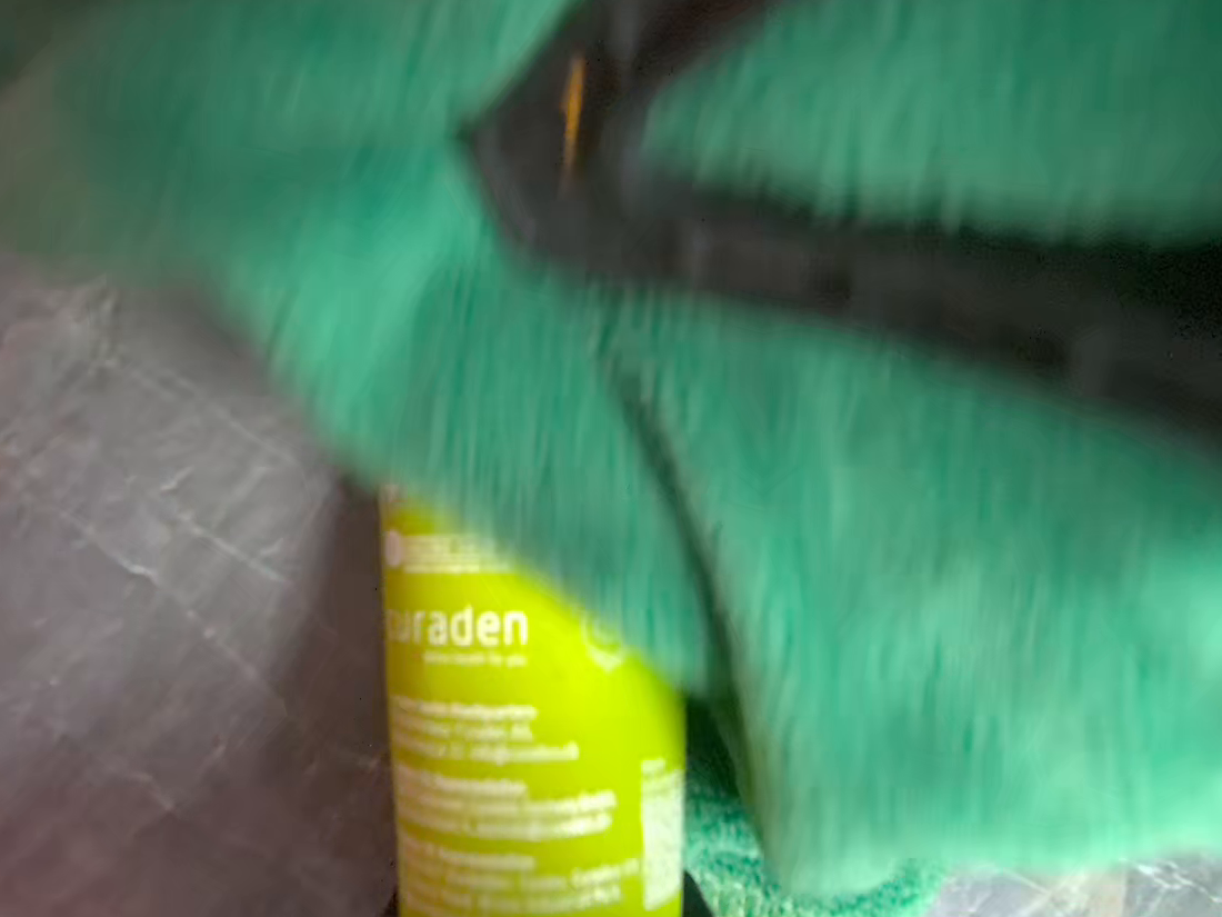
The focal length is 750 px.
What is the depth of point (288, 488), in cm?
8.9
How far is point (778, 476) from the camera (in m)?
0.07
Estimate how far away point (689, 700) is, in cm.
8.4
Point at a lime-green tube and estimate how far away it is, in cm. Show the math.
Location: (531, 718)
Opposite edges: (396, 830), (682, 820)
Apparent size = √((682 - 396)² + (830 - 820)²) = 286 px
Physical size ≈ 3.0 cm
Depth = focal length · physical size / apparent size = 750 · 3.0 / 286 = 7.9 cm
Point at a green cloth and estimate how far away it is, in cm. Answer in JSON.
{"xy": [1205, 635], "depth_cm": 6.7}
